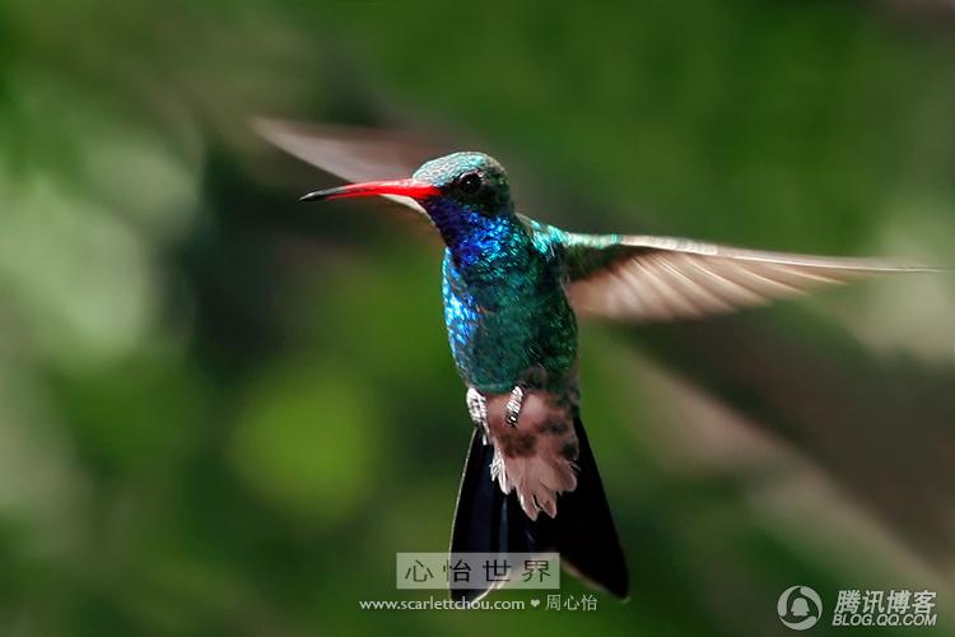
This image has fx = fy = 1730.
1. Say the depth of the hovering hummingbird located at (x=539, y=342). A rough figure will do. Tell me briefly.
Approximately 0.27 m.
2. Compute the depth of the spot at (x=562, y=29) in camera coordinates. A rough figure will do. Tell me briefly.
I'd say 0.39 m.
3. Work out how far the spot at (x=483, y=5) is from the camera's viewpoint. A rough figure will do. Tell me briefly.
It's 0.39 m away.
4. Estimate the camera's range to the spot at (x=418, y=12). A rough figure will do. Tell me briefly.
Looks like 0.39 m.
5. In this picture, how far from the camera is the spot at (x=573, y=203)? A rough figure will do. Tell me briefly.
Close to 0.35 m.
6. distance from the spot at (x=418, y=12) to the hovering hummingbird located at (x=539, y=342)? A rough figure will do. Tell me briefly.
Roughly 0.14 m.
